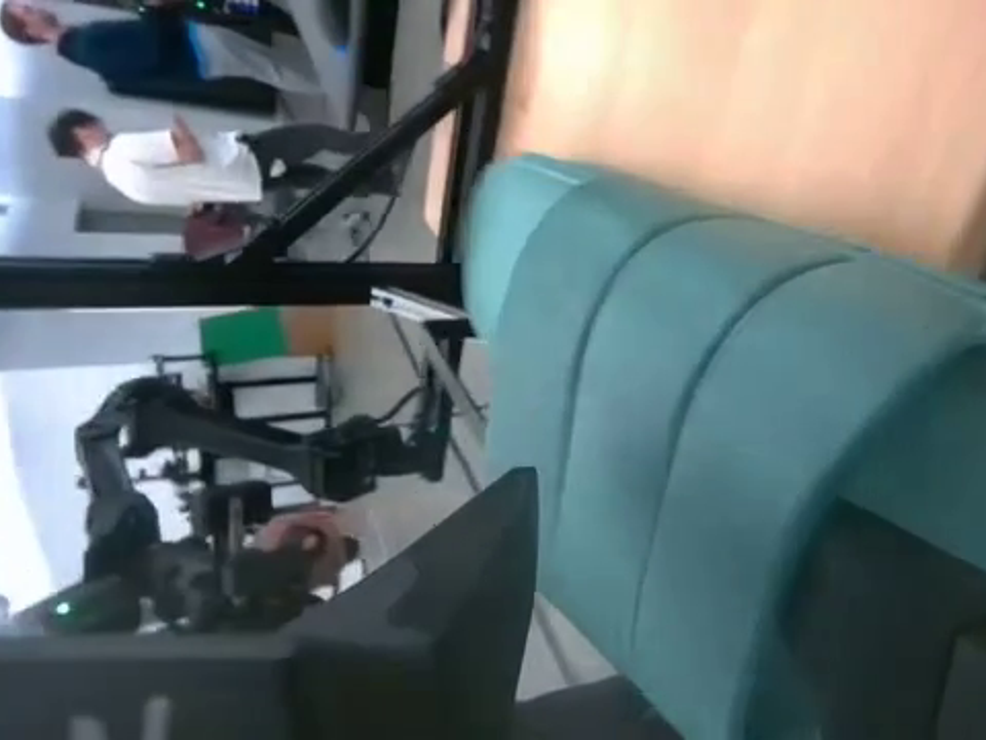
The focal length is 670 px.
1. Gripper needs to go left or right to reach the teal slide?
right
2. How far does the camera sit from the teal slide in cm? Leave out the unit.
9
